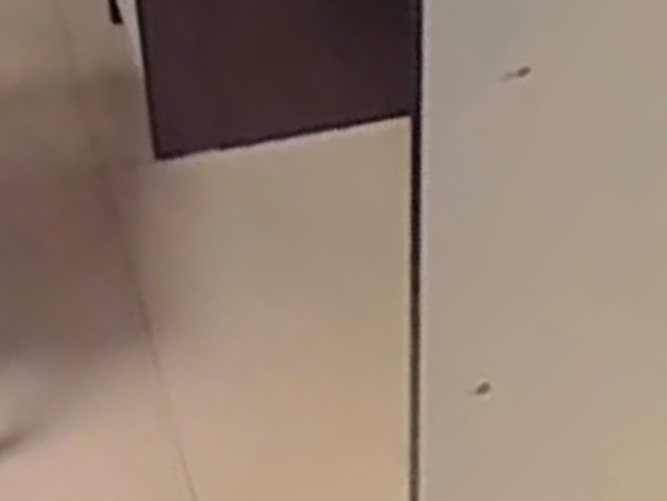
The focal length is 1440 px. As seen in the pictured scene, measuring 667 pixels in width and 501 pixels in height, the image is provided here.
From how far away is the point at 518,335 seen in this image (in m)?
0.906

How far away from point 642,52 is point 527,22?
3.57 inches

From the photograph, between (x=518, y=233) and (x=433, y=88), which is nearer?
(x=433, y=88)

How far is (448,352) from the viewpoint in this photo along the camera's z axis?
2.932 ft

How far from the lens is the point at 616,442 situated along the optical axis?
1008 mm

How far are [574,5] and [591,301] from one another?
0.230 metres

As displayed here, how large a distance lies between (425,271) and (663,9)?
20.2 centimetres

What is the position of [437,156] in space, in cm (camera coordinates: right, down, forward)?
(5.6, -5.1, 77.7)

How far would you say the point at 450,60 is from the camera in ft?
2.406

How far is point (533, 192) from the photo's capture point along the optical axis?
82.9 centimetres

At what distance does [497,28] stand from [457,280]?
7.04 inches

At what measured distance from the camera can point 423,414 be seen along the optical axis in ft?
3.039

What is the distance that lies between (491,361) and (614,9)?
0.256m

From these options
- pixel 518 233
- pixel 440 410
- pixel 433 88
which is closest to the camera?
pixel 433 88

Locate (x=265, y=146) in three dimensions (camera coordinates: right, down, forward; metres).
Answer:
(-0.080, -0.125, 1.743)

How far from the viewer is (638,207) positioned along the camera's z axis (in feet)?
2.863

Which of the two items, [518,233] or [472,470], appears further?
[472,470]

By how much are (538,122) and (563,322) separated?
17.6 cm

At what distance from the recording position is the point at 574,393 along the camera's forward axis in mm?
964

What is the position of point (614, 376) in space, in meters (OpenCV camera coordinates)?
(0.189, 0.085, 0.965)

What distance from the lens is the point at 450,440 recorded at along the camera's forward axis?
3.120 ft

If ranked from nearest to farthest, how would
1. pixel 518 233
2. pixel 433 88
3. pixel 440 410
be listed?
1. pixel 433 88
2. pixel 518 233
3. pixel 440 410
